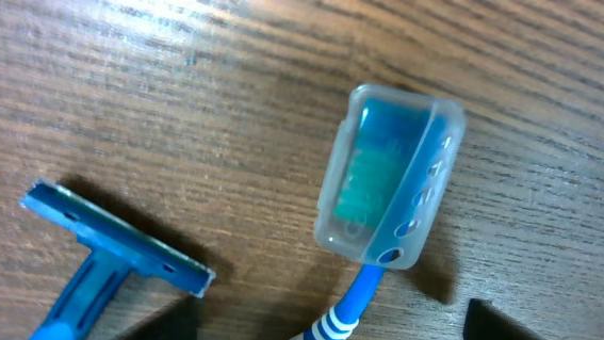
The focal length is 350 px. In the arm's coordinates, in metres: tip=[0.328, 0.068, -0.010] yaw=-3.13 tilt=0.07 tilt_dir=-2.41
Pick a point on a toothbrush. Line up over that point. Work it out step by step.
Toothbrush: at (402, 127)
Spot straight below the gripper: (329, 315)
Gap right in the picture ≈ 0.013 m
Gap up in the picture ≈ 0.054 m
Picture right, in the arm's axes = (cos(yaw), sin(yaw)) = (cos(-3.13), sin(-3.13)) = (-1.000, -0.012)
Picture up, in the arm's axes = (-sin(yaw), cos(yaw)) = (0.012, -1.000)
Move = gap right × picture right + gap up × picture up = 0.013 × (-1.000, -0.012) + 0.054 × (0.012, -1.000) = (-0.012, -0.054) m
Goal = tip + move = (0.328, 0.068) + (-0.012, -0.054) = (0.316, 0.014) m
Length of the move = √((-0.012)² + (-0.054)²) = 0.055 m
Already lined up (within 0.02 m)? 0.055 ≥ 0.02, so no
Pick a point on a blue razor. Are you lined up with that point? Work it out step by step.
Blue razor: at (127, 252)
Spot straight below the gripper: (329, 315)
Gap right in the picture ≈ -0.044 m
Gap up in the picture ≈ 0.028 m
Picture right, in the arm's axes = (cos(yaw), sin(yaw)) = (cos(-3.13), sin(-3.13)) = (-1.000, -0.012)
Picture up, in the arm's axes = (-sin(yaw), cos(yaw)) = (0.012, -1.000)
Move = gap right × picture right + gap up × picture up = -0.044 × (-1.000, -0.012) + 0.028 × (0.012, -1.000) = (0.044, -0.027) m
Goal = tip + move = (0.328, 0.068) + (0.044, -0.027) = (0.372, 0.041) m
Length of the move = √(0.044² + (-0.027)²) = 0.052 m
Lined up (within 0.02 m)? 0.052 ≥ 0.02, so no
